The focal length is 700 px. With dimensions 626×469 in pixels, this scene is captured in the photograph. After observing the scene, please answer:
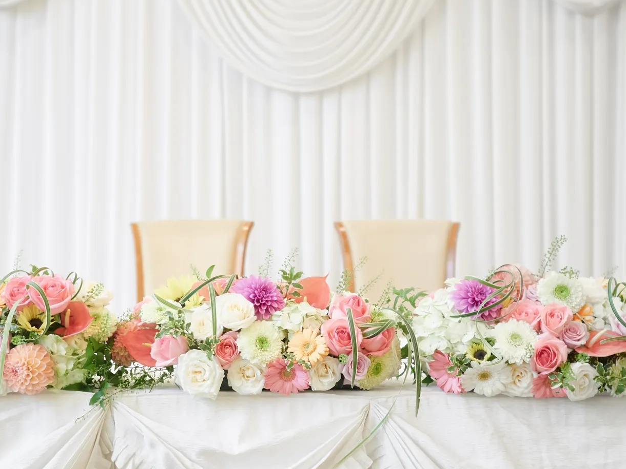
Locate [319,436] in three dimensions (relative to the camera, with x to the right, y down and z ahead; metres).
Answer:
(0.01, 0.35, 1.19)

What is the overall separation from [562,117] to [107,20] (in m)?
2.32

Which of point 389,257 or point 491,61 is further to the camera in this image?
point 491,61

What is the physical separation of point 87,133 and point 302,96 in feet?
3.63

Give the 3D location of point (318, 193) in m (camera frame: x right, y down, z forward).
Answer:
(0.03, -0.20, 3.53)

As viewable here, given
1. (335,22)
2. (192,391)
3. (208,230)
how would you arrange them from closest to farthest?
(192,391)
(208,230)
(335,22)

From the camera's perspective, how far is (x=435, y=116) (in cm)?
357

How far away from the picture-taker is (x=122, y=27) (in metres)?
3.55

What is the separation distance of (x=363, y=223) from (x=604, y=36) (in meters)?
1.75

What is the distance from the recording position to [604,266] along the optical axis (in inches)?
140

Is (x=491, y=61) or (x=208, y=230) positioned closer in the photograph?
(x=208, y=230)

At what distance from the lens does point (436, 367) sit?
49.8 inches

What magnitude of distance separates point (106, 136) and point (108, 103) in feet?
0.55

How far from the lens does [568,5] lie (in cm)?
351

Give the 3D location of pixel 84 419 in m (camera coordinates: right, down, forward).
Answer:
(-0.40, 0.32, 1.18)

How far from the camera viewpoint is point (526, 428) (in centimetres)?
123

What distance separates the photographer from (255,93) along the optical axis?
3550 millimetres

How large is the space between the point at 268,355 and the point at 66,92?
2853mm

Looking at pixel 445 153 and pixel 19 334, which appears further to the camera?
pixel 445 153

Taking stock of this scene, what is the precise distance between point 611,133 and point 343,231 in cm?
167

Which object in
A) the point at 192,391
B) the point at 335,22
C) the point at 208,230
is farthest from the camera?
the point at 335,22

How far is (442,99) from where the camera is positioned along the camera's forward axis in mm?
3586

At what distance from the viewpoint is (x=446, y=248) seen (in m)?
2.74
